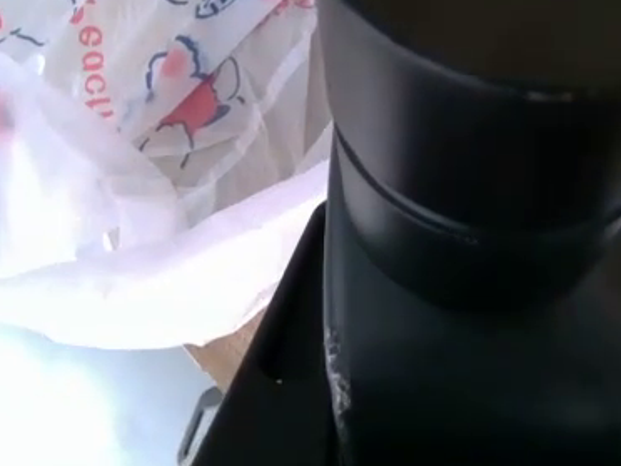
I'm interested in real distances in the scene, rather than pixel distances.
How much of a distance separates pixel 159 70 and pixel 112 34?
0.029 metres

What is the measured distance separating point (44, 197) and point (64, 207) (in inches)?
0.42

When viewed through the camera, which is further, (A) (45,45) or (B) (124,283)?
(A) (45,45)

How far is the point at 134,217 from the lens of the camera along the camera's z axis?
12.07 inches

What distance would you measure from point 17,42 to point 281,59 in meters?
0.125

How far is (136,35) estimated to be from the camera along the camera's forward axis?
31.4 cm

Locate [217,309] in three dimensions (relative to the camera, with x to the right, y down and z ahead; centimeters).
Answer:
(-4.1, 3.5, 25.6)

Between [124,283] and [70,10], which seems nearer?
[124,283]

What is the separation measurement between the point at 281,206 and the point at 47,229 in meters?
0.147

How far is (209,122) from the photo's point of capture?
315 millimetres

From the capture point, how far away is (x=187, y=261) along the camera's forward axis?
21.7 centimetres

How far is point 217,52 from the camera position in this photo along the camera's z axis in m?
0.320

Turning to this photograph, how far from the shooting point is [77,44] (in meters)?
0.300

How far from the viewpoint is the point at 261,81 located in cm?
30.5

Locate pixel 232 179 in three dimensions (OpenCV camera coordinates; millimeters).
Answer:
(-40, -29, 299)

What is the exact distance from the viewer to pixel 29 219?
0.286 meters
